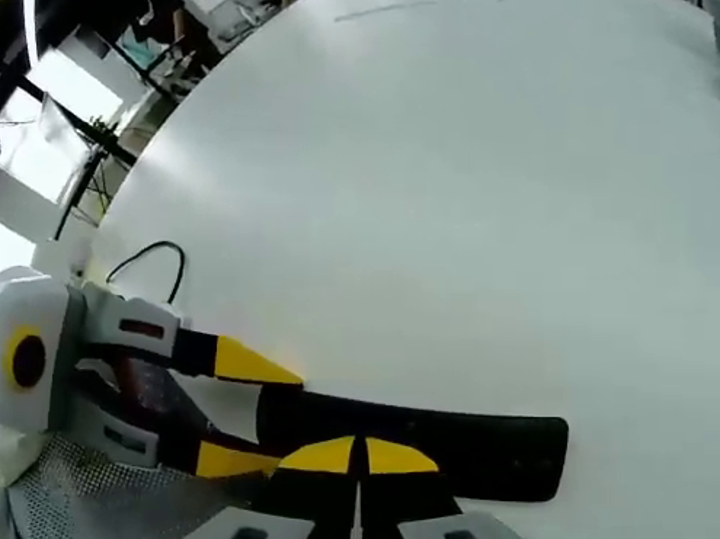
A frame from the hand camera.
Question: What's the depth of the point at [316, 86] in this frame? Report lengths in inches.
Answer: Approximately 12.2 in

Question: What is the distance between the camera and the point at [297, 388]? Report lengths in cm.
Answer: Approximately 15.4 cm

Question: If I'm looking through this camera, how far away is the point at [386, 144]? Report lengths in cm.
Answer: Approximately 21.5 cm

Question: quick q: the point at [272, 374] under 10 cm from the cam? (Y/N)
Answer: N

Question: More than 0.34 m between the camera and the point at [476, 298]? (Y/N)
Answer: N

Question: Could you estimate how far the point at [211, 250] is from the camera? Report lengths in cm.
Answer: Approximately 25.3 cm

